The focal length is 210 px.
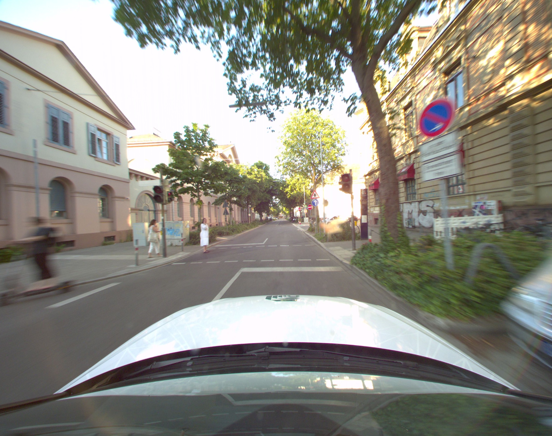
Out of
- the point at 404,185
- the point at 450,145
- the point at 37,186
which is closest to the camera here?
the point at 450,145

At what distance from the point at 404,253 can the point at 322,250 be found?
4.97 metres

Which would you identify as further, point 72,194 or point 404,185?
point 404,185

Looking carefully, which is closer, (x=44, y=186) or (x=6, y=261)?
(x=6, y=261)

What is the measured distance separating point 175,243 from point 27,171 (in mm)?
7027

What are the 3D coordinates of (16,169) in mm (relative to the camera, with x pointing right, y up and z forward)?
(-11452, 2023, 8967)

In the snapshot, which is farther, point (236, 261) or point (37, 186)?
point (37, 186)

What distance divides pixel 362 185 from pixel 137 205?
40.4 metres

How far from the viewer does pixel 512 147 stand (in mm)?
7406

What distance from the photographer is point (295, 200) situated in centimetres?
5453

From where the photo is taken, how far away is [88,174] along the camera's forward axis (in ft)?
40.5

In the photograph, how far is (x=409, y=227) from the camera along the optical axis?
543 inches

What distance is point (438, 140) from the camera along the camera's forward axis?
332 cm

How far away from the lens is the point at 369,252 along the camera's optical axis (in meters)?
5.70

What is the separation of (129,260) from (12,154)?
6881 millimetres

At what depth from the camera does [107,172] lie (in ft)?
44.9

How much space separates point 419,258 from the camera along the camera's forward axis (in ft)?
12.6

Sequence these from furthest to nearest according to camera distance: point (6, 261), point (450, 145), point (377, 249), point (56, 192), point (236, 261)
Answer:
point (56, 192) → point (6, 261) → point (236, 261) → point (377, 249) → point (450, 145)

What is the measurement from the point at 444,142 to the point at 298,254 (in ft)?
20.8

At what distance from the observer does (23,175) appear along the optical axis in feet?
30.3

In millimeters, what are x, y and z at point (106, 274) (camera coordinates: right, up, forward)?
(-5231, -1708, 6234)

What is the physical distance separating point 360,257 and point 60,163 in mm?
15075

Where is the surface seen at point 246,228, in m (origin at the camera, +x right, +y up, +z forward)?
(-4.66, -1.59, 28.72)
